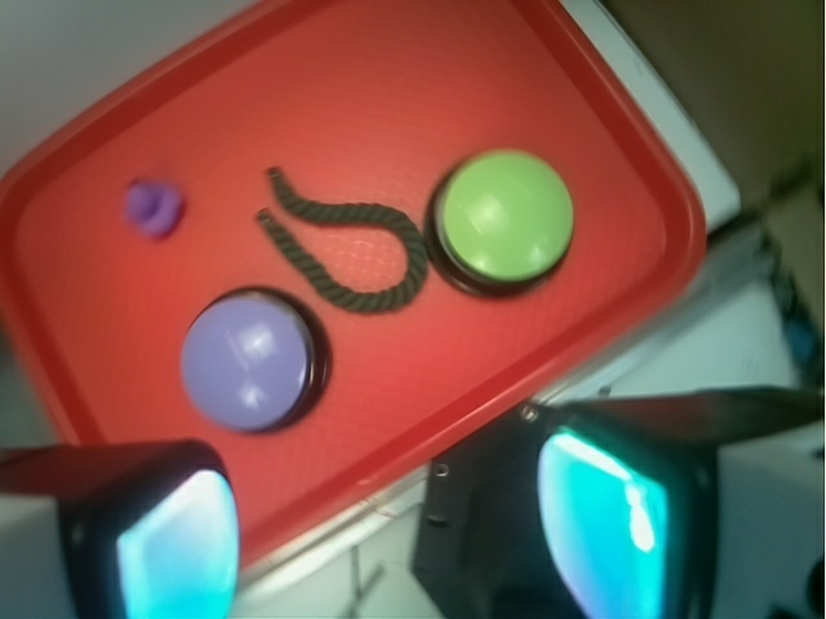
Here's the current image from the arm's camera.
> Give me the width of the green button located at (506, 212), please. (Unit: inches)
About 2.9 in across.
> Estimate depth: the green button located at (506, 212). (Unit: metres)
I'd estimate 0.228 m.
